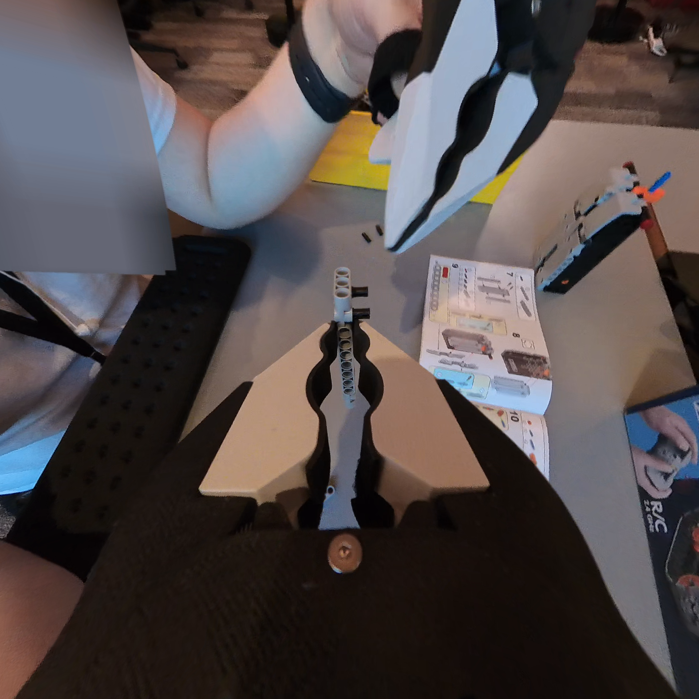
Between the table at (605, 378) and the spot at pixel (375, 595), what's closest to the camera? The spot at pixel (375, 595).
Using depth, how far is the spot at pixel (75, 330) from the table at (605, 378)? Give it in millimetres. Roughly 535 millimetres.
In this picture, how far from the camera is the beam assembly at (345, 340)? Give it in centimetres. Roughly 13.7 centimetres.
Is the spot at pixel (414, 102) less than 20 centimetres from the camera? Yes.
